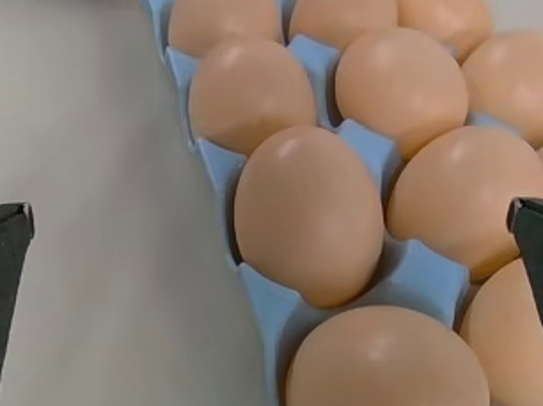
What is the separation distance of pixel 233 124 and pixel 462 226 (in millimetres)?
72

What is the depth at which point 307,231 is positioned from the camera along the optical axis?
178mm

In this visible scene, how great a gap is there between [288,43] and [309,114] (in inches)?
2.16

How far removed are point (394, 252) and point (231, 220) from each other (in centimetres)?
4.6

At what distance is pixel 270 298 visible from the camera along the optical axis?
177mm

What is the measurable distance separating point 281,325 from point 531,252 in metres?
0.082

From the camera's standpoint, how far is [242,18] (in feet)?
0.799

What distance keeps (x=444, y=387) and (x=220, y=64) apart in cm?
11.6

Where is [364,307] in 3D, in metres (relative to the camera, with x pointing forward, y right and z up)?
(0.183, 0.024, -0.027)

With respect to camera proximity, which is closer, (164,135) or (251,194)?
(251,194)

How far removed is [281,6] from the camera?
0.266 metres

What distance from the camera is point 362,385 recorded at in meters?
0.154

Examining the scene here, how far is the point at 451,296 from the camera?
0.187 m

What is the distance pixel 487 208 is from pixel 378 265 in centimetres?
3.4

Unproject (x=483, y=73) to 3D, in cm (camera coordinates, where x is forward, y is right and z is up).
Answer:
(24.7, 7.4, 4.6)

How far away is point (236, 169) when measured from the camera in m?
0.206

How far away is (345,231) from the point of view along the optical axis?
0.181m

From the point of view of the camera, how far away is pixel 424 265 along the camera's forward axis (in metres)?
0.191

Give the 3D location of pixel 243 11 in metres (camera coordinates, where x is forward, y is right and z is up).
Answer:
(0.244, -0.010, 0.068)
